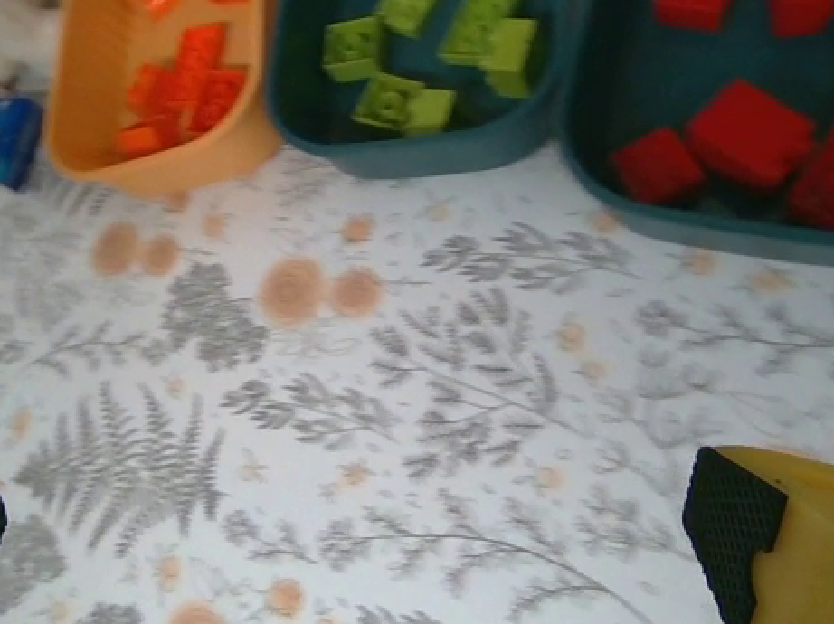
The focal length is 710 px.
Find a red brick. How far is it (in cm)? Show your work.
Location: (773, 127)
Edge pixels: (702, 110), (794, 164)
Size in the image = sqrt((794 - 702)^2 + (164 - 110)^2) = 107 px
Physical size: about 4.5 cm
Distance = focal length * physical size / size in the image = 710 * 4.5 / 107 = 29.9 cm
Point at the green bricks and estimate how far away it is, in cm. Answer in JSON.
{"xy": [485, 8], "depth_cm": 41.6}
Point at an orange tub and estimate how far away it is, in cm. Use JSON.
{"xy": [87, 56], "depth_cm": 51.1}
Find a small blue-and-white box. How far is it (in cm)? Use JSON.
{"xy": [6, 136], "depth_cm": 54.6}
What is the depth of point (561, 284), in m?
0.356
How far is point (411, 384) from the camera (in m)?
0.369
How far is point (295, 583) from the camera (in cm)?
35.7
